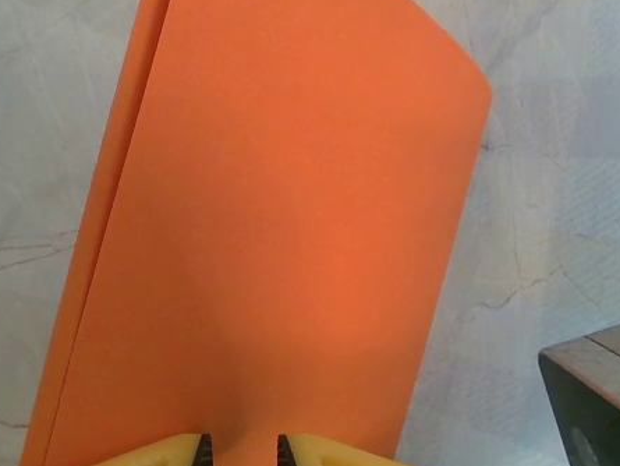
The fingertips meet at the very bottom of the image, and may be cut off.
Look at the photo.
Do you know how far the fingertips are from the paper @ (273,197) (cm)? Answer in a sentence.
From the fingertips, the distance to the paper @ (273,197) comes to 4.5 cm.
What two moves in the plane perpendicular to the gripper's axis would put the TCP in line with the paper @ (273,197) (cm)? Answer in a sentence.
The in-plane displacement from the gripper axis to the paper @ (273,197) amounts to 0.5 cm right and 3.9 cm up.
